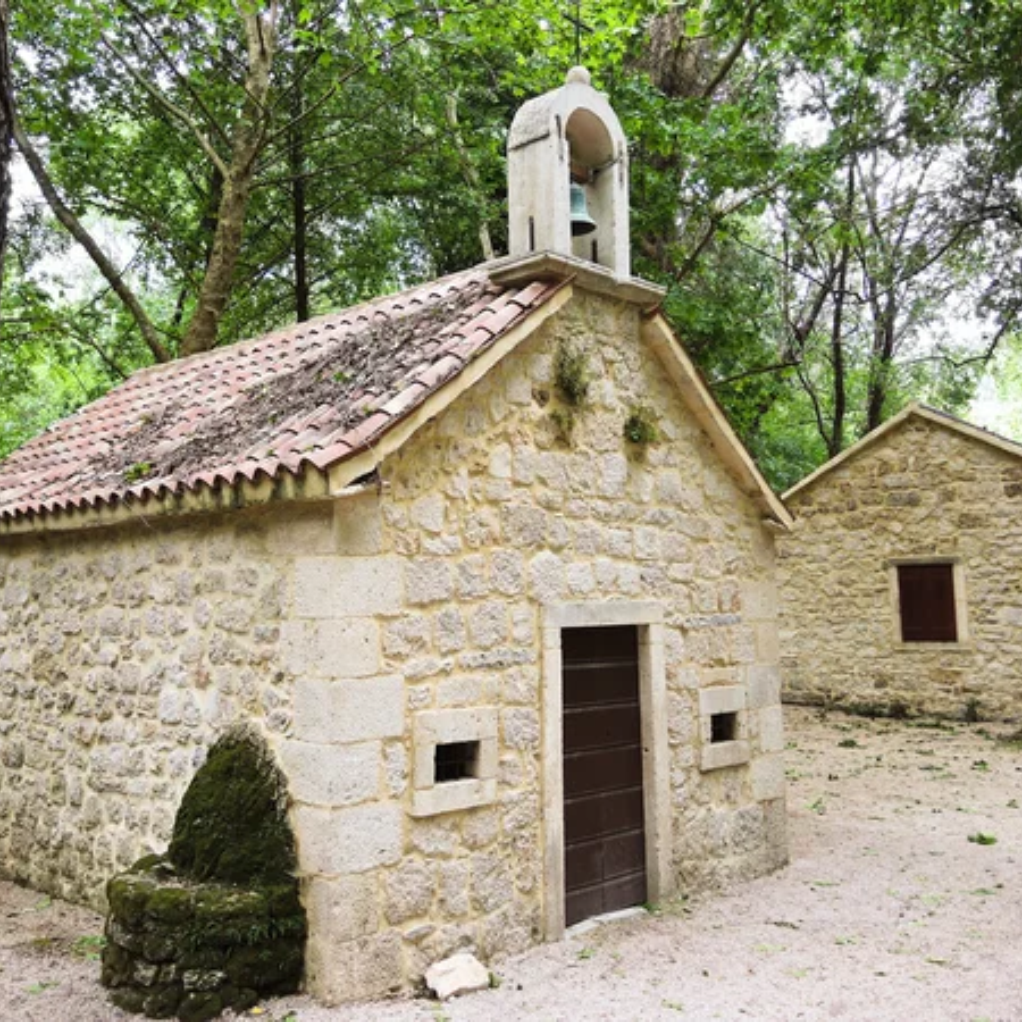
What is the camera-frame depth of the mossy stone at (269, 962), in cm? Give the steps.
Opposite edges: (225, 966), (304, 965)
Real size across the line of sight ≈ 37.3 cm
Size in the image = √((304 - 225)² + (966 - 965)²) = 79 px
Focal length ≈ 970 px
Distance = focal length · real size / size in the image = 970 · 37.3 / 79 = 458.0 cm
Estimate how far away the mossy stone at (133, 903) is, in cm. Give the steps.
Opposite edges: (138, 875), (121, 925)
Real size across the line of sight ≈ 25.8 cm
Size in the image = √((138 - 121)² + (925 - 875)²) = 53 px
Distance = focal length · real size / size in the image = 970 · 25.8 / 53 = 472.2 cm
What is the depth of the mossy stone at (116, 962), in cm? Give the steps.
Opposite edges: (112, 942), (112, 987)
Real size across the line of sight ≈ 22.0 cm
Size in the image = 987 - 942 = 45 px
Distance = focal length · real size / size in the image = 970 · 22.0 / 45 = 474.2 cm
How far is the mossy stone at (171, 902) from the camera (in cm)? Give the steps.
Opposite edges: (145, 908), (191, 907)
Real size across the line of sight ≈ 21.5 cm
Size in the image = √((191 - 145)² + (908 - 907)²) = 46 px
Distance = focal length · real size / size in the image = 970 · 21.5 / 46 = 453.4 cm
